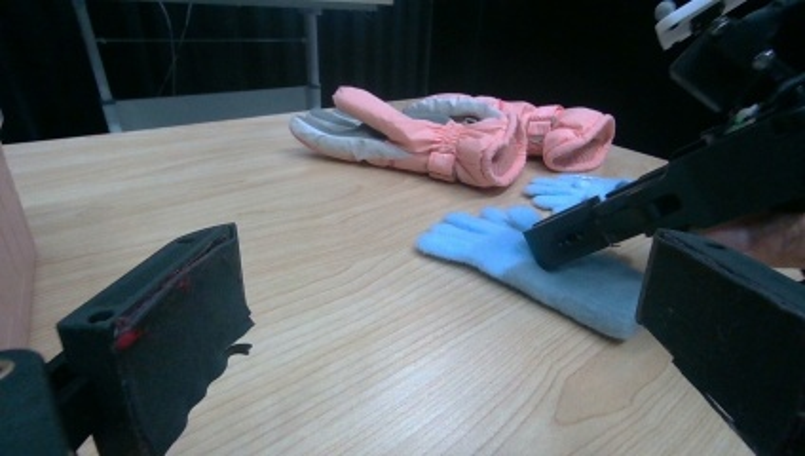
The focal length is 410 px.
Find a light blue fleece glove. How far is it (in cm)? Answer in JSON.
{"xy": [591, 289], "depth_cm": 20.5}
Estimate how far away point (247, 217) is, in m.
0.28
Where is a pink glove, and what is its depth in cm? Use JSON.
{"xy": [471, 152], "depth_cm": 31.4}
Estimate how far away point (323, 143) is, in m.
0.37
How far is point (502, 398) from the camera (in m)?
0.16
